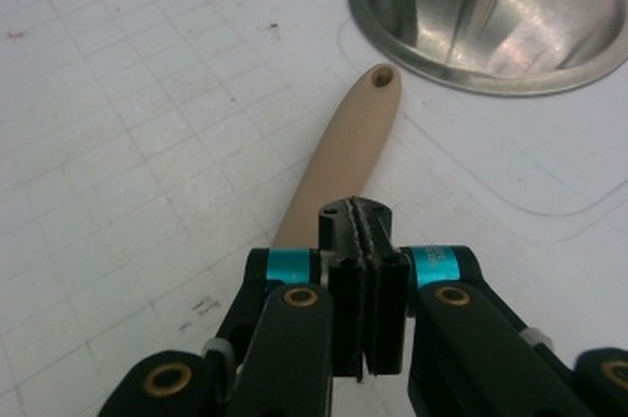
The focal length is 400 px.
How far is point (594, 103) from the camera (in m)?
0.173
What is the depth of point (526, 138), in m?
0.166
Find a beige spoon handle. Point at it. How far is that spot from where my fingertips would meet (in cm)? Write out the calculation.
Where the fingertips would meet: pixel (340, 242), depth: about 11.2 cm
Beige spoon handle: pixel (343, 161), depth: about 13.9 cm
Forward = object depth - fingertip depth = 13.9 - 11.2 = 2.7 cm
Right of the fingertips: about 0.3 cm
Down from the fingertips: about -2.6 cm
Distance = sqrt(forward^2 + right^2 + down^2) = sqrt(2.7^2 + 0.3^2 + (-2.6)^2) = 3.8 cm
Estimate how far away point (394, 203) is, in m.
0.153
